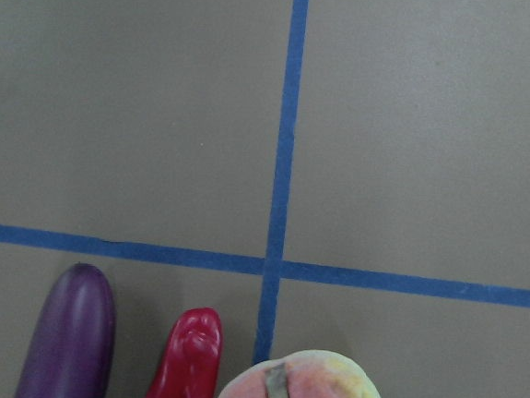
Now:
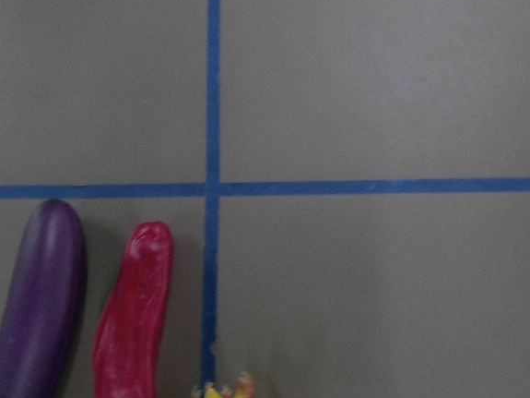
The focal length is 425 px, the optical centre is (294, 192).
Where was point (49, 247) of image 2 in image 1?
[74, 332]
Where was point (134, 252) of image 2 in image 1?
[177, 348]
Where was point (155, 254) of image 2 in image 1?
[201, 354]
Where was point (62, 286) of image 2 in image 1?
[86, 383]
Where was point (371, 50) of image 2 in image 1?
[477, 120]
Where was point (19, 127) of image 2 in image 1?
[47, 158]
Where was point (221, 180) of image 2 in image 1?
[284, 258]
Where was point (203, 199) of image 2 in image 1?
[260, 278]
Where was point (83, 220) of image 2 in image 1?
[114, 284]
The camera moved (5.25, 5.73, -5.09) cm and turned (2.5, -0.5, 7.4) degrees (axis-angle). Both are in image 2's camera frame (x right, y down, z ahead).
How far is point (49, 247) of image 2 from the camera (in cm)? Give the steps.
In image 1: (74, 332)
Lens distortion: small
With the camera's turn undone = (74, 332) rotated by (-2.5, 0.5, -7.4) degrees = (96, 380)
Shift in y = 380 - 247 = 133 px
Pixels from centre = 380 - 192 = 188 px
Depth = (focal length * move down - pixels from centre * move ahead) / shift = (425 * 5.73 - 188 * (-5.09)) / 133 = (2435.25 - (-956.92)) / 133 = 3392.17 / 133 = 25.5 cm
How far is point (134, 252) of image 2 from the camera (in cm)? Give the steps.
In image 1: (177, 348)
Lens distortion: small
With the camera's turn undone = (177, 348) rotated by (-2.5, 0.5, -7.4) degrees = (201, 383)
Shift in y = 383 - 252 = 131 px
Pixels from centre = 383 - 192 = 191 px
Depth = (focal length * move down - pixels from centre * move ahead) / shift = (425 * 5.73 - 191 * (-5.09)) / 131 = (2435.25 - (-972.19)) / 131 = 3407.44 / 131 = 26.0 cm
